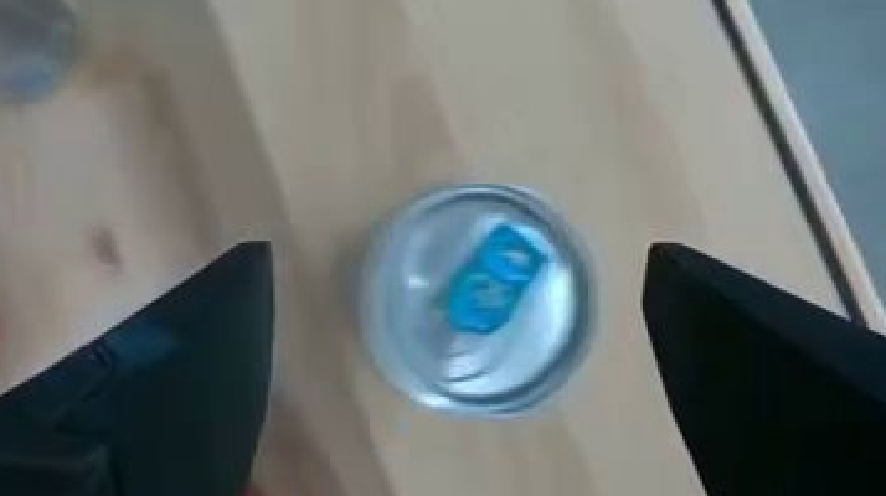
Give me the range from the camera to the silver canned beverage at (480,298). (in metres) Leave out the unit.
0.176
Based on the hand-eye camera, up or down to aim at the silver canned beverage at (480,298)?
down
